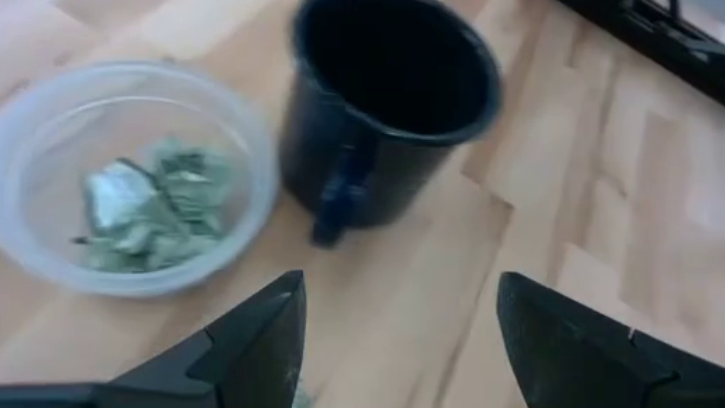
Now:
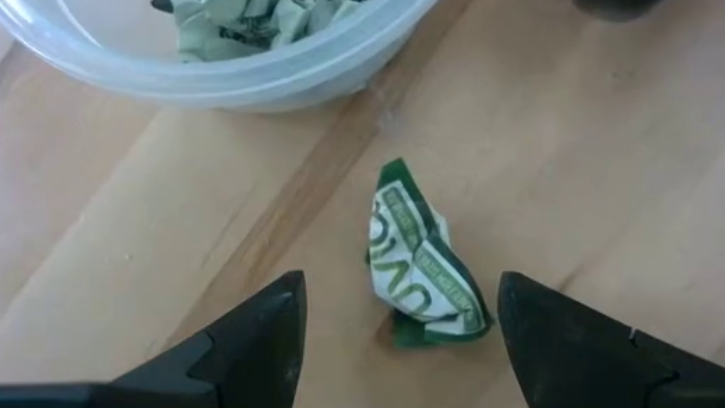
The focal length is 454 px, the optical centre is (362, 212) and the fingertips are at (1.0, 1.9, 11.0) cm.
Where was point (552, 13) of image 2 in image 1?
[297, 248]
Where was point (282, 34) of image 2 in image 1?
[155, 254]
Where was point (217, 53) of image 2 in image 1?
[113, 263]
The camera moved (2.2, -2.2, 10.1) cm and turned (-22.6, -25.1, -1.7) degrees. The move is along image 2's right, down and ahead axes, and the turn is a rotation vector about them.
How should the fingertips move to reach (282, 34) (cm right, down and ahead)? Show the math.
In image 1: (155, 254)
Lens distortion: small
With the camera's turn undone = (155, 254) rotated by (22.6, 25.1, 1.7) degrees = (367, 69)
Disparity in x = 367 - 282 = 85 px
Pixels from centre = 367 - 362 = 5 px
Depth = (focal length × move right - pixels from centre × move ahead) / disparity = (454 × 2.2 - 5 × 10.1) / 85 = (998.8 - 50.5) / 85 = 948.3 / 85 = 11.2 cm
Right of the camera = (x - centre x) × depth / focal length = (282 - 362) × 11.2 / 454 = -2.0 cm
Down from the camera = (y - centre y) × depth / focal length = (34 - 212) × 11.2 / 454 = -4.4 cm
From the fingertips = (right, down, depth) - fingertips = (-2.0, -4.4, 11.2) - (1.0, 1.9, 11.0) = (-3.0, -6.3, 0.2) cm
If I closed now, would that point be between the fingertips? no
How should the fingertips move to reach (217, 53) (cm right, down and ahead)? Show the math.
In image 1: (113, 263)
Lens distortion: small
With the camera's turn undone = (113, 263) rotated by (22.6, 25.1, 1.7) degrees = (332, 78)
Disparity in x = 332 - 217 = 115 px
Pixels from centre = 332 - 362 = -30 px
Depth = (focal length × move right - pixels from centre × move ahead) / disparity = (454 × 2.2 - (-30) × 10.1) / 115 = (998.8 - (-303)) / 115 = 1301.8 / 115 = 11.3 cm
Right of the camera = (x - centre x) × depth / focal length = (217 - 362) × 11.3 / 454 = -3.6 cm
Down from the camera = (y - centre y) × depth / focal length = (53 - 212) × 11.3 / 454 = -4.0 cm
From the fingertips = (right, down, depth) - fingertips = (-3.6, -4.0, 11.3) - (1.0, 1.9, 11.0) = (-4.6, -5.9, 0.3) cm
If I closed now, would that point be between the fingertips? no
